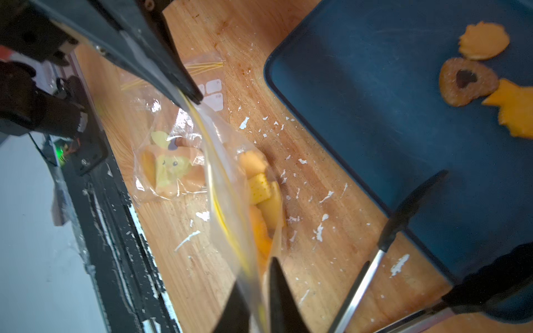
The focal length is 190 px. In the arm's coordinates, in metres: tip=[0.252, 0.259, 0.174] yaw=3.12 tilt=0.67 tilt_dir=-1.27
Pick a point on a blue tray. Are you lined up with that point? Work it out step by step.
Blue tray: pixel (352, 71)
Going straight down, the gripper lands at: (290, 225)
Offset right in the image ≈ 0.086 m
Offset up in the image ≈ 0.189 m
Image right, in the arm's axes = (cos(yaw), sin(yaw)) = (cos(3.12), sin(3.12)) = (-1.000, 0.022)
Image up, in the arm's axes = (-sin(yaw), cos(yaw)) = (-0.022, -1.000)
Move = offset right * image right + offset up * image up = 0.086 * (-1.000, 0.022) + 0.189 * (-0.022, -1.000) = (-0.090, -0.187) m
Goal = tip + move = (0.252, 0.259) + (-0.090, -0.187) = (0.162, 0.072) m
Length of the move = sqrt((-0.090)^2 + (-0.187)^2) = 0.208 m
Lined up (within 0.02 m)? 0.208 >= 0.02, so no
